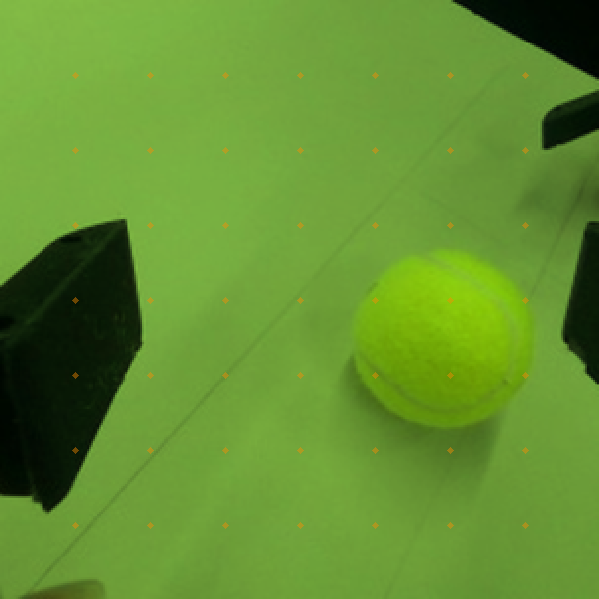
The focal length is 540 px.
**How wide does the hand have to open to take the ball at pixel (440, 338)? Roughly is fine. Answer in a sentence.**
The real-world width of the ball at pixel (440, 338) is close to 63 mm.

